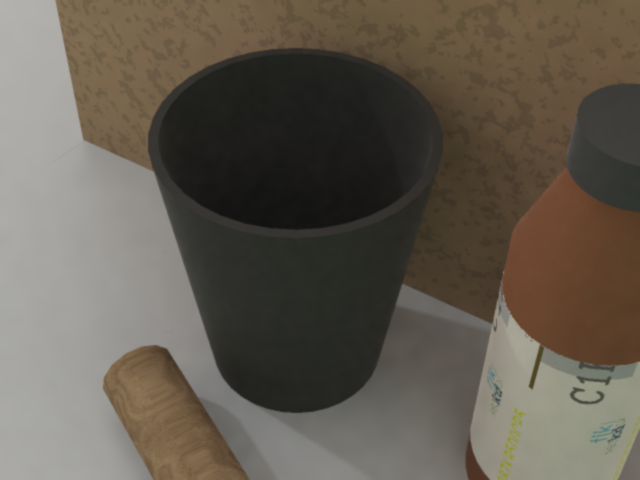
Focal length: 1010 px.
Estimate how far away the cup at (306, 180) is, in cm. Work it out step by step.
True span ≈ 11.5 cm
Edge pixels: (265, 50), (370, 377)
Apparent span = √((370 − 265)² + (377 − 50)²) = 343 px
Distance from the camera = focal length × true span ÷ apparent span = 1010 × 11.5 ÷ 343 = 33.9 cm
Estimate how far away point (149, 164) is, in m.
0.422
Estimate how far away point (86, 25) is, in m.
0.387
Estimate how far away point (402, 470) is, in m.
0.325
